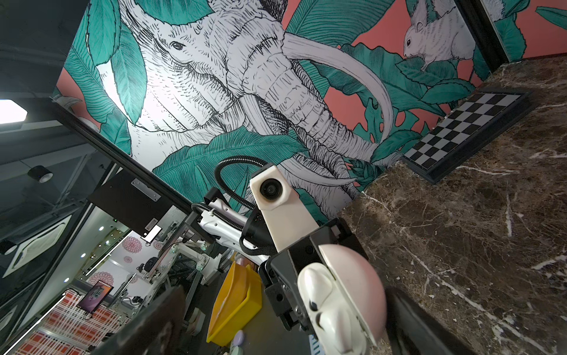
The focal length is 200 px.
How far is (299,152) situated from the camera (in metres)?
0.701

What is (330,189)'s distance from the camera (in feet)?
2.483

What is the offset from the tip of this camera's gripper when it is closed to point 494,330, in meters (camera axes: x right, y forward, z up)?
(0.308, 0.190, -0.146)

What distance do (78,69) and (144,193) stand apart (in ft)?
1.390

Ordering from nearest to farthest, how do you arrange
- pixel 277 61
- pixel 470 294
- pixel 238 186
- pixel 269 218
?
pixel 269 218 → pixel 470 294 → pixel 277 61 → pixel 238 186

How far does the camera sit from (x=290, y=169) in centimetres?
72.3

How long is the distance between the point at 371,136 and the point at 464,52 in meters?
0.344

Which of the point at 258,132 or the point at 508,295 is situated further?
the point at 258,132

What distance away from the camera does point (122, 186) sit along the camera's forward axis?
30.61 inches

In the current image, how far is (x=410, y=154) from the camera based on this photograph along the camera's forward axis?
0.583 m

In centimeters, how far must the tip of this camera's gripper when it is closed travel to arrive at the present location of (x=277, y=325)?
63.2

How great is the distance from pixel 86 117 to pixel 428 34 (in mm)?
1080

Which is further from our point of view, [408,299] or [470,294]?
[470,294]

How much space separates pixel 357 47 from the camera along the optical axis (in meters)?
0.590

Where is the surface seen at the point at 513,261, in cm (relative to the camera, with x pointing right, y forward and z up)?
(36.8, 31.3, -11.4)

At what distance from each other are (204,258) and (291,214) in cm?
129.0

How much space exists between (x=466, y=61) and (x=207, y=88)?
0.802 metres

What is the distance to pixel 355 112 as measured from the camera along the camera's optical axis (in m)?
0.656

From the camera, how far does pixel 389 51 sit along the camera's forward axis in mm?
597

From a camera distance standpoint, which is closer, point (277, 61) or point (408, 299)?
point (408, 299)

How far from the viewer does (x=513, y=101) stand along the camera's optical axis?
1.429 feet

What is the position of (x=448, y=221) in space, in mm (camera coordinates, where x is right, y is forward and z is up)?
(359, 426, -74)

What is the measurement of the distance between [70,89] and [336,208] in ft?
3.122

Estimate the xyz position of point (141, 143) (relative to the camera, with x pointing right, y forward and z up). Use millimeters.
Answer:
(-474, 675, 130)

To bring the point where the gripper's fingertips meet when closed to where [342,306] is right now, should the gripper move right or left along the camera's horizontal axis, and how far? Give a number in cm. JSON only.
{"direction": "right", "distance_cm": 3.0}

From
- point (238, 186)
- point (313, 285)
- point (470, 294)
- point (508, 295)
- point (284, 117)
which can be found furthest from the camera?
point (238, 186)

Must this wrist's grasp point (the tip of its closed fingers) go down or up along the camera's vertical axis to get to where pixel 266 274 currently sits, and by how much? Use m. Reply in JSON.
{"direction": "down", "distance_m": 0.036}
